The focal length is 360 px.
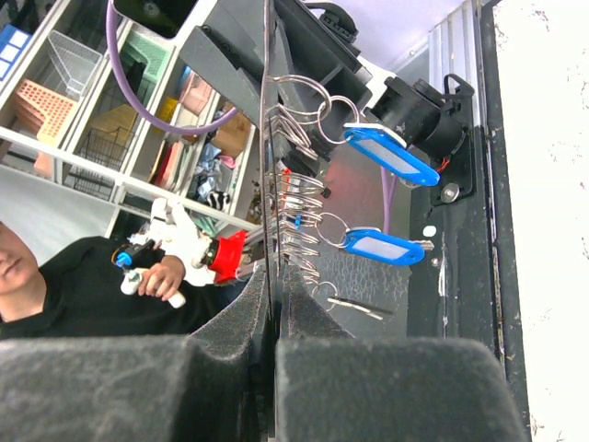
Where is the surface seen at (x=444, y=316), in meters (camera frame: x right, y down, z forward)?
(0.188, 0.118, 0.457)

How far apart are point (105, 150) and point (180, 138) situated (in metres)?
0.418

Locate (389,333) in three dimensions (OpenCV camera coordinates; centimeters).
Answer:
(13.5, 16.1, 52.6)

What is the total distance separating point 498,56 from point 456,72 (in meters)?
0.076

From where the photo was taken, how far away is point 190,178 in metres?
2.135

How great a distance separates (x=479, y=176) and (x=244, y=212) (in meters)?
1.957

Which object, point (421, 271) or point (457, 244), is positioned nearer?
point (457, 244)

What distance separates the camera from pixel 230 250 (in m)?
1.125

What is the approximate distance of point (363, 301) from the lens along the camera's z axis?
1.970 ft

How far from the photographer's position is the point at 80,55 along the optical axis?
200.7 cm

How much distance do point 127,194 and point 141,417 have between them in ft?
8.469

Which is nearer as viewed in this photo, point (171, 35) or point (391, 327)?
point (171, 35)

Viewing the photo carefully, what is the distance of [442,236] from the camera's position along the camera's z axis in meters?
0.502

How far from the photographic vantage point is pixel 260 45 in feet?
0.641

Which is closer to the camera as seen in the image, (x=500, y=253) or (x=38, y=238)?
(x=500, y=253)

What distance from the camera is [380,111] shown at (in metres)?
0.478

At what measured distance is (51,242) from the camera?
7.213 ft
